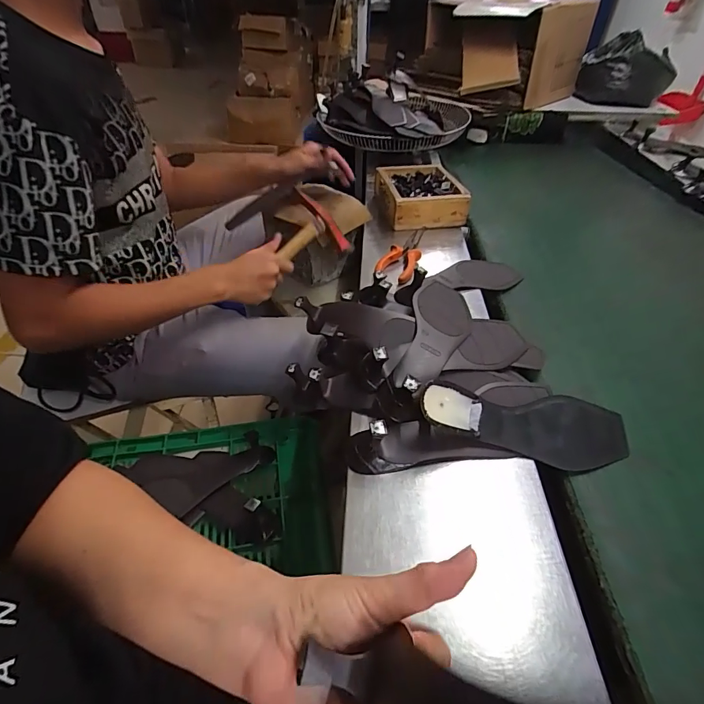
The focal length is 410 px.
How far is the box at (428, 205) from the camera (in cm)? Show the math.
Edge pixels: (375, 197), (470, 197)
Actual size ≈ 20.0 cm
Size in pixels = 470 - 375 = 95 px
Distance = focal length · actual size / size in pixels = 410 · 20.0 / 95 = 86.3 cm
